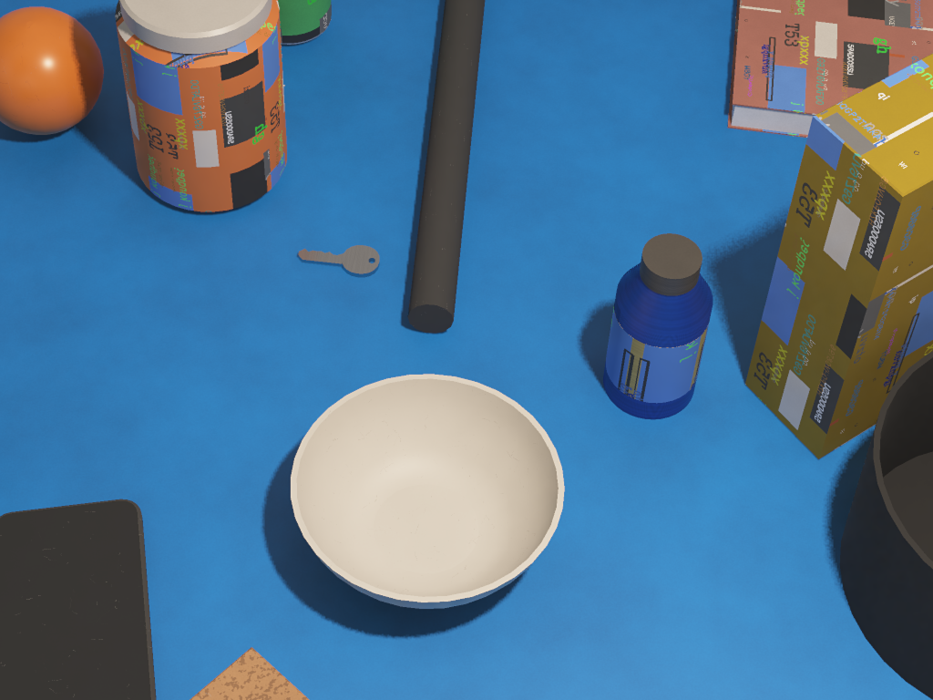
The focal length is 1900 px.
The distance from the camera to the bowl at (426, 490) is 97.3 centimetres.
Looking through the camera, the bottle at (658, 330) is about 95.4 centimetres away.
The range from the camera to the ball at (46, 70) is 107.0 centimetres.
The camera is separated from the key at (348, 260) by 106.8 centimetres.
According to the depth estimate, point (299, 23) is 116.1 centimetres from the camera.
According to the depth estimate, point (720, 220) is 110.1 centimetres from the camera.
